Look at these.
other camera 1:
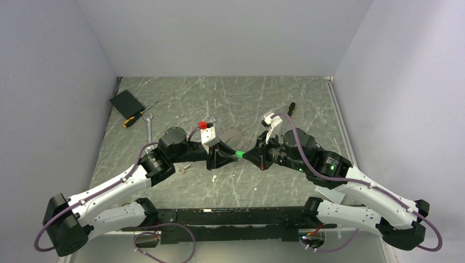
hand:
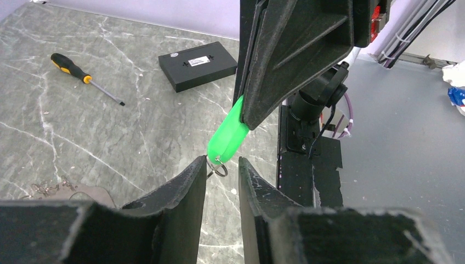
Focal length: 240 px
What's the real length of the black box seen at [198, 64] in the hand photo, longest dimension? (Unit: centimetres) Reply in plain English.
Lengthwise, the black box seen at [198, 64] in the hand photo comes in at around 16 centimetres.

